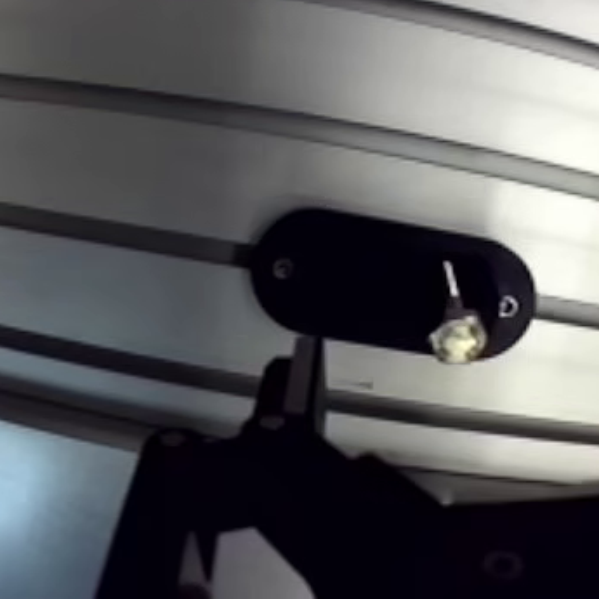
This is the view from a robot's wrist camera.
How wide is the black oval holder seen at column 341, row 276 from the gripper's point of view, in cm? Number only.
4.3
